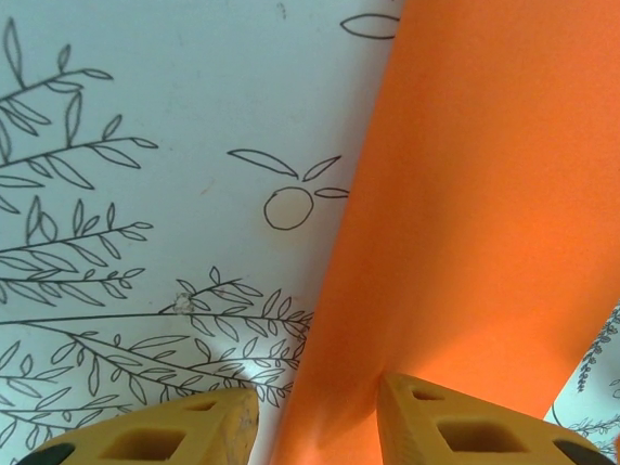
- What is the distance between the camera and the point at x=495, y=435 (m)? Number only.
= 0.070
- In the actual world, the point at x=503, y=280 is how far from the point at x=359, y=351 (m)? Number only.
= 0.038
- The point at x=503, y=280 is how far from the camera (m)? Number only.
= 0.097
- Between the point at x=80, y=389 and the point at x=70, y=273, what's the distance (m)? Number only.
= 0.024
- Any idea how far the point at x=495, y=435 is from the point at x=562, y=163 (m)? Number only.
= 0.055
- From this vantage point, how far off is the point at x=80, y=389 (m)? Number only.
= 0.074
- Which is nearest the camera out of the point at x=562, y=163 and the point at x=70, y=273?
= point at x=70, y=273
